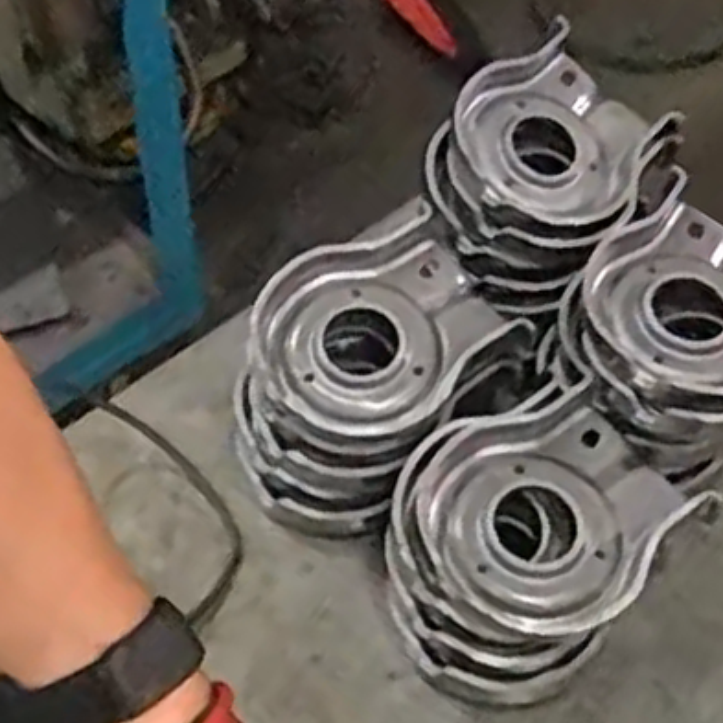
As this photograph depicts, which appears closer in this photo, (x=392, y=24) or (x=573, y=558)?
(x=573, y=558)

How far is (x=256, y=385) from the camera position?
549mm

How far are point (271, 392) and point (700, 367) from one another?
0.668ft

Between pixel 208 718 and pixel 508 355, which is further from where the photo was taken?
pixel 508 355

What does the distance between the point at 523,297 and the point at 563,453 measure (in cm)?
10.5

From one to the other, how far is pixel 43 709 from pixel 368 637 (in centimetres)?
22.4

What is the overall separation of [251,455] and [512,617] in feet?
0.530

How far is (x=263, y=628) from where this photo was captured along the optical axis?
546 mm

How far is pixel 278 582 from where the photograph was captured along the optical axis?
561 mm

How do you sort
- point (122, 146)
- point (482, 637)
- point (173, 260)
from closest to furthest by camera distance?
point (482, 637), point (173, 260), point (122, 146)

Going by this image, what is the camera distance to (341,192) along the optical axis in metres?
2.213

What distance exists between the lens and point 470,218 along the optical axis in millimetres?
605

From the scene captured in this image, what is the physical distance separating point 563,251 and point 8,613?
0.350 metres

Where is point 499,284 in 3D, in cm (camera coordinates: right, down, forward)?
(7.5, -4.2, 61.3)

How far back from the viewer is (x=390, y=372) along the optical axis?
56.4 centimetres

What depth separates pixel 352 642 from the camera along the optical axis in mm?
543

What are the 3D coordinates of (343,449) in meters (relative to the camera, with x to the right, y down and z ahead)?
(-0.009, 0.042, 0.542)

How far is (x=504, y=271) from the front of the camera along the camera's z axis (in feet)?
2.008

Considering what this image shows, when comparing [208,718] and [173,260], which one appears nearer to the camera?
[208,718]

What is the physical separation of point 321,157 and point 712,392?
68.14 inches

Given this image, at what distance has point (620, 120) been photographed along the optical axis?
0.654 meters

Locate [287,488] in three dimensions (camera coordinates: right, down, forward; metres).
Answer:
(-0.037, 0.063, 0.567)

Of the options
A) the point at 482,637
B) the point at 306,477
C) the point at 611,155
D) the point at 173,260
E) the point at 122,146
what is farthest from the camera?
the point at 122,146
